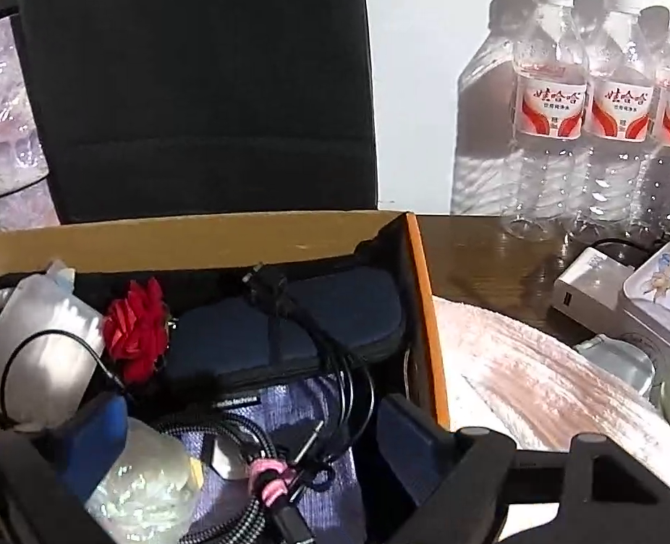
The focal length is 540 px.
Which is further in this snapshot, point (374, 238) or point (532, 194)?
point (532, 194)

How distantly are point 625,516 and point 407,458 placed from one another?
0.06 metres

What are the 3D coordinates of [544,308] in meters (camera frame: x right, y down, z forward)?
(0.168, 0.028, 0.407)

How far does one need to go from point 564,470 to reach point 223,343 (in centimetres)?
22.7

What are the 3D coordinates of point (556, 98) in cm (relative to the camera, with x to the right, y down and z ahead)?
(17.9, -13.5, 38.6)

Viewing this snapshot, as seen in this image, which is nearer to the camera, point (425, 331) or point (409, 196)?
point (425, 331)

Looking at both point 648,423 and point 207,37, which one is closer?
point 648,423

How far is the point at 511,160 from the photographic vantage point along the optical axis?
47.5 cm

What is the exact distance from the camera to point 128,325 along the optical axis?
282mm

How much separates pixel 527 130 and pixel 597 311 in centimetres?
15.1

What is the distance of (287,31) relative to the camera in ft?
1.03

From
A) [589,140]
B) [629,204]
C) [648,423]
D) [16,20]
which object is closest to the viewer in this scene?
[648,423]

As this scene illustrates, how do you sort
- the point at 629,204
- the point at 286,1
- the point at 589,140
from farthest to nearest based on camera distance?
the point at 629,204 > the point at 589,140 > the point at 286,1

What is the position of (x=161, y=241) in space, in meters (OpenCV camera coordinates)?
(-0.112, -0.020, 0.337)

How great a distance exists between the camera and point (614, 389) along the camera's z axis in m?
0.26

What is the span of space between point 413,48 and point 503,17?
8.2 cm

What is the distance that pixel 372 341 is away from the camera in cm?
26.8

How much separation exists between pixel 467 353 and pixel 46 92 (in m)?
0.35

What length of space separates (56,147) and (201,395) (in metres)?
0.24

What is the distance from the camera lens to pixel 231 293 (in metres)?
0.34

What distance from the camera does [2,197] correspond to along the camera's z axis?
1.360 feet

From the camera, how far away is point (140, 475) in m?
0.20

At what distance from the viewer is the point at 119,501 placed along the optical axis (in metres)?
0.19
